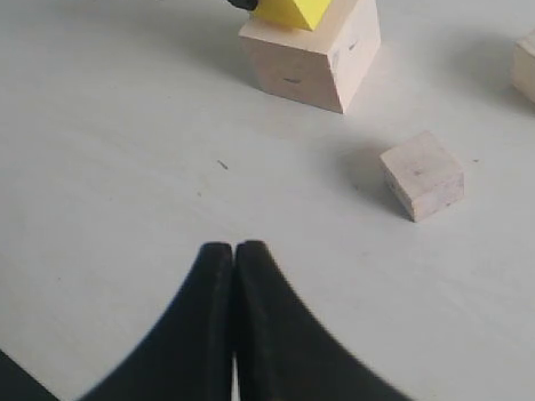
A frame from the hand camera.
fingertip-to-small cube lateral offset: Right 0.133 meters.
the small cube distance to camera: 0.378 meters.
